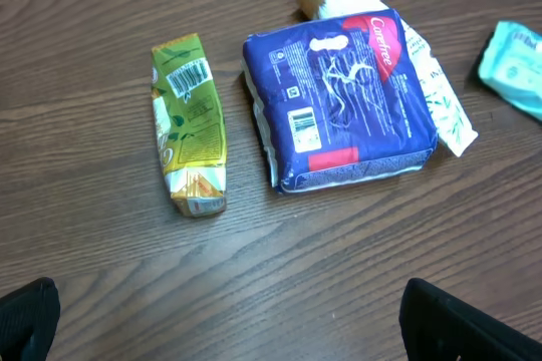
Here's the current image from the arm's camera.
(1) Please find the distance between the teal packet at pixel (511, 68) and the gripper's fingertips. (Unit: cm)
Solution: Around 37.4 cm
(2) What is the lateral distance, with direction, from the gripper tips to the barcode at pixel (193, 74)? (Unit: cm)
Solution: Left by 2.3 cm
(3) What's the fingertip-to-target distance if the target is the crinkled pale packet at pixel (458, 134)? (Unit: cm)
Solution: Around 27.2 cm
(4) Is the yellow-green packet at pixel (188, 110) to the gripper's left or to its right?
Solution: Left
(5) In gripper-forward terms, how far away is the yellow-green packet at pixel (188, 110) from the tips? (Unit: cm)
Solution: Around 18.1 cm
(6) tcp to the barcode at pixel (193, 74) along the approach axis, how far
(Unit: cm)
Solution: Around 18.3 cm
